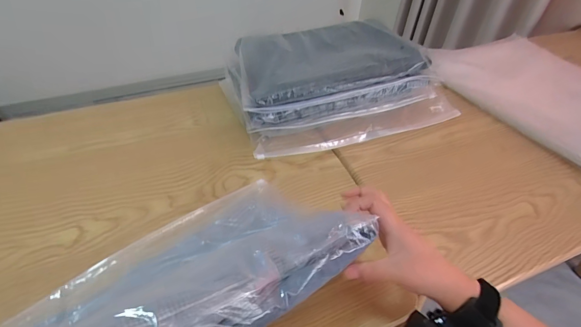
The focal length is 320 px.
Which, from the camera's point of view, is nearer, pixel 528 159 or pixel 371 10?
pixel 528 159

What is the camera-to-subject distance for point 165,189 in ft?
1.675

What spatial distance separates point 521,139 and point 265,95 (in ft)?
1.682

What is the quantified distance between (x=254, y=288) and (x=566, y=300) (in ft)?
5.136

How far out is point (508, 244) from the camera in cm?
46.9

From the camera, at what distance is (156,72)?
7.333 ft

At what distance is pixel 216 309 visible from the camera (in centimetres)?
23.8

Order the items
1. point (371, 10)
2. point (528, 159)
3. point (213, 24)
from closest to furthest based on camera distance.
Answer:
point (528, 159) < point (371, 10) < point (213, 24)

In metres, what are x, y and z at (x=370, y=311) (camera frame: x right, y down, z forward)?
(0.099, 0.184, 0.396)

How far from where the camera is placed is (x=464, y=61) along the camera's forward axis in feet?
2.813

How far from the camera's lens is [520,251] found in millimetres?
466

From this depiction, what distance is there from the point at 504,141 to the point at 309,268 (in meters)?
0.538

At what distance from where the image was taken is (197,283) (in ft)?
0.831

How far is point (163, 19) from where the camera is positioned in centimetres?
212.2

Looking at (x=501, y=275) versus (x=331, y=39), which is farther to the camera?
(x=331, y=39)

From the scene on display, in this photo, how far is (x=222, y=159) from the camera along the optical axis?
0.564 meters

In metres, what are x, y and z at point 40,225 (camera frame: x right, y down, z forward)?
(-0.353, 0.087, 0.451)

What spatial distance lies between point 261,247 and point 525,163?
0.556 m

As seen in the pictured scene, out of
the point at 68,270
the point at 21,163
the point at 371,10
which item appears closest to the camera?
the point at 68,270

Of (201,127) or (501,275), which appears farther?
(201,127)

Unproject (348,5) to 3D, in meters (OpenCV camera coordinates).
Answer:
(0.393, -1.078, 2.174)

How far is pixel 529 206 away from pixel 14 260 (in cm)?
75.8

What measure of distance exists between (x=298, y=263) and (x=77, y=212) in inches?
14.51
